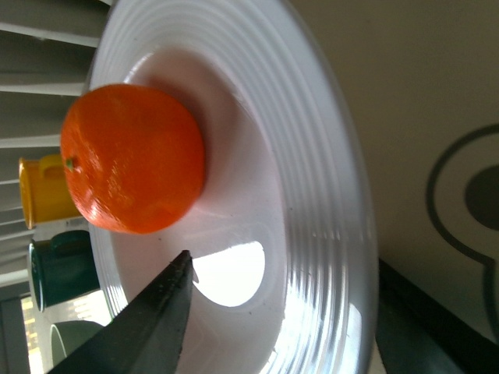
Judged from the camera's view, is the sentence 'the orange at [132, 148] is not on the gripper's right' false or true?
true
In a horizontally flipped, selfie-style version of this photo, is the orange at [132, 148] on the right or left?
right
